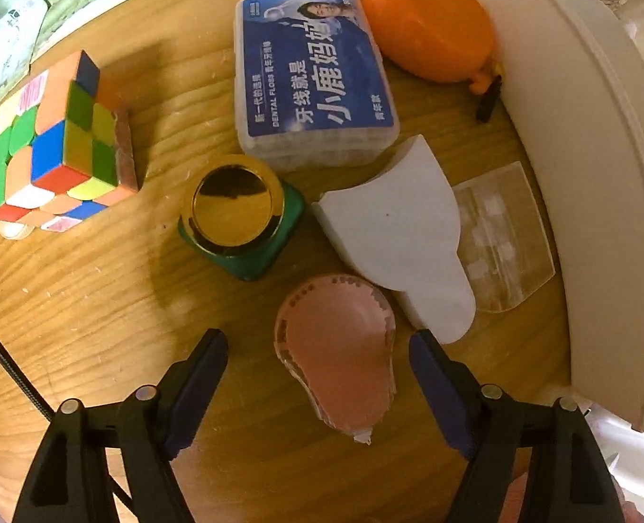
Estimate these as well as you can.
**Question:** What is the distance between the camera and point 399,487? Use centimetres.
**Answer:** 13.4

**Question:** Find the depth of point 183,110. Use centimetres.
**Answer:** 11.8

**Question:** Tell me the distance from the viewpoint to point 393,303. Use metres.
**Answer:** 0.131

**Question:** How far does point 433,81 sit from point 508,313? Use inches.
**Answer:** 5.6

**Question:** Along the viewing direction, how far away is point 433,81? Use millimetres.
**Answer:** 137

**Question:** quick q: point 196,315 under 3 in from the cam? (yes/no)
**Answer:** no

